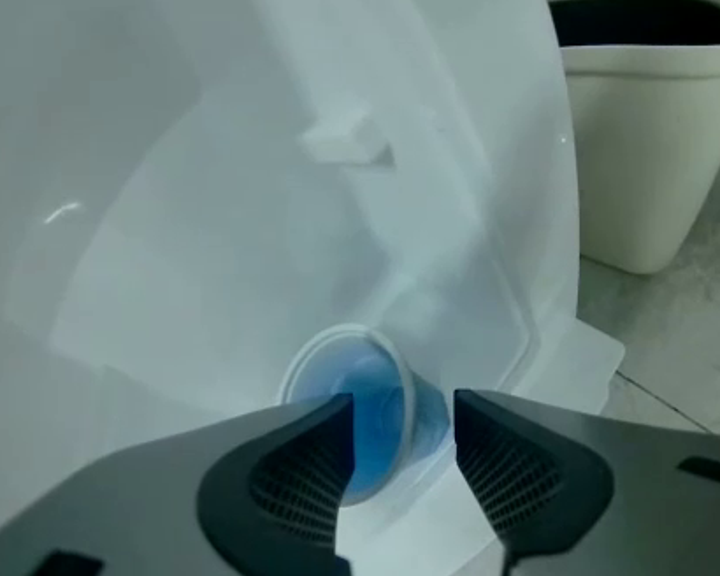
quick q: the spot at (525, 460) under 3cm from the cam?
no
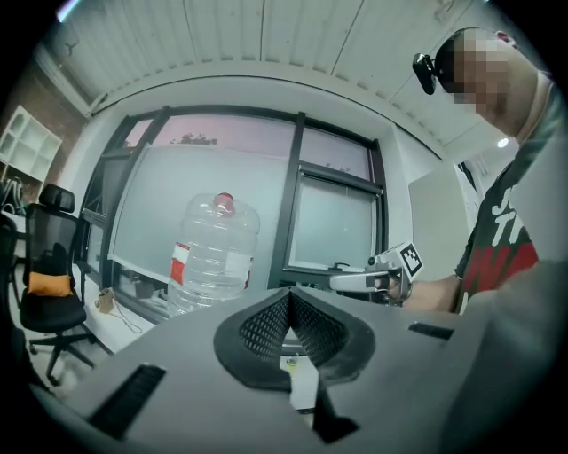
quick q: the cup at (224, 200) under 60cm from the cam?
yes
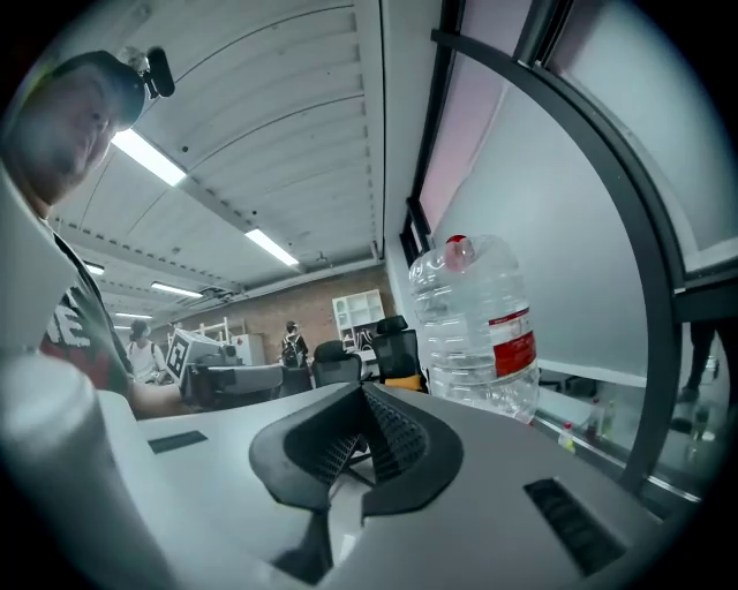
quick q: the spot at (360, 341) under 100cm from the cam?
no
